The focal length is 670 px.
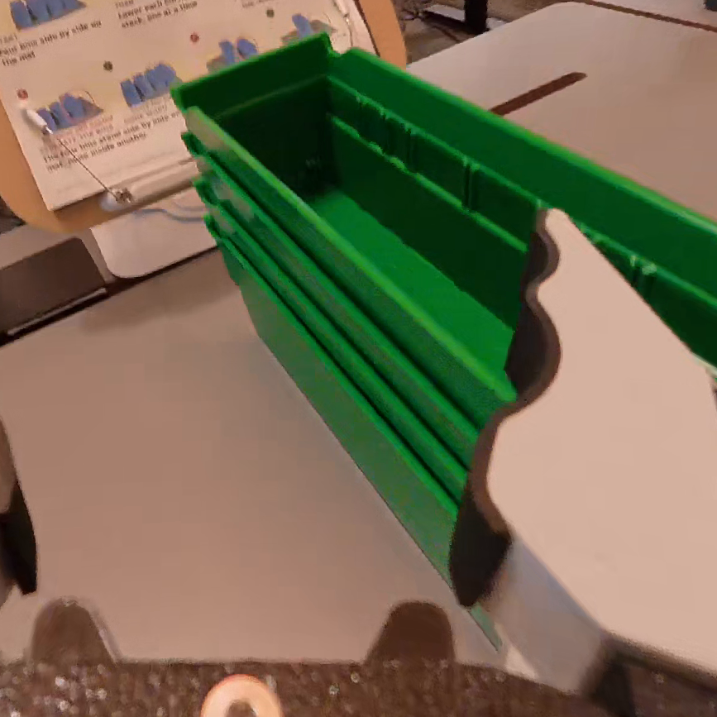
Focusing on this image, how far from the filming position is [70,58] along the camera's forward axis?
41.6cm

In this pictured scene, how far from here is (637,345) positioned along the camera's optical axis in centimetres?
10.1

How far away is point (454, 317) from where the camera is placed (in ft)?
1.173

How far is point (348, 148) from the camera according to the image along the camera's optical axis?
0.409 m

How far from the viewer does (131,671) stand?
5.5 centimetres

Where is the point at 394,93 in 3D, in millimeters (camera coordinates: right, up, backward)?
(16, 143, -344)

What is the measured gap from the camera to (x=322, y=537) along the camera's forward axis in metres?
0.378

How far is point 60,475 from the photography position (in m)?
0.414

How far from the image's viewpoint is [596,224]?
0.903 feet

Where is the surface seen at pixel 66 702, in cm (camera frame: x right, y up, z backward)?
(-2.3, -2.6, -5.2)

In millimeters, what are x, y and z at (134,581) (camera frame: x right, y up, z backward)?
(-125, -116, -364)

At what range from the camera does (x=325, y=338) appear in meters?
0.309
